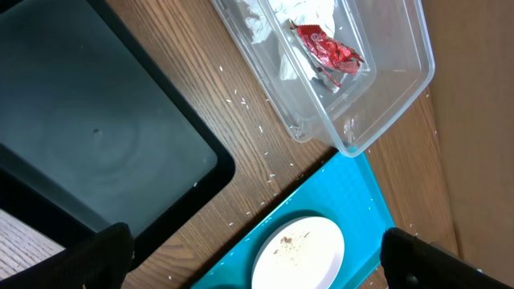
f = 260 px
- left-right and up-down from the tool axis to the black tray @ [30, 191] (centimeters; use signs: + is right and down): [-23, 9]
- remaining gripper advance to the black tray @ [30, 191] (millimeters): 144
